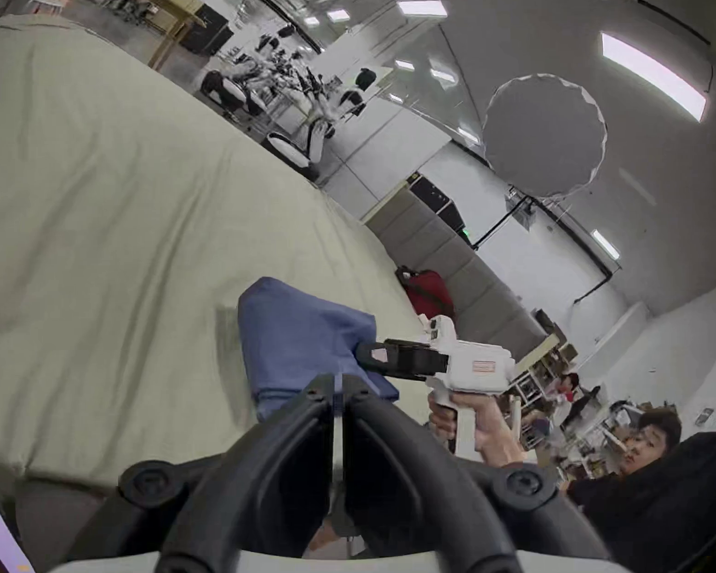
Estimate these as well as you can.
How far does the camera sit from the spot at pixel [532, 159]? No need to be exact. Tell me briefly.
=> Around 122 centimetres.
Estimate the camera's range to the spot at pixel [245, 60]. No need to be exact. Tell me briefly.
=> Around 239 centimetres.
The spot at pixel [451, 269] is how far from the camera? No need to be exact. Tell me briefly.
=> Maybe 116 centimetres.
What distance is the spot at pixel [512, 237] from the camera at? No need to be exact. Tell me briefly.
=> Close to 624 centimetres.
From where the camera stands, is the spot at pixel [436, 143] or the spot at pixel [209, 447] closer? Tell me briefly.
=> The spot at pixel [209, 447].
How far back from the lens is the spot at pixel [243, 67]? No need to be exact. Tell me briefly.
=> Roughly 242 centimetres from the viewpoint.
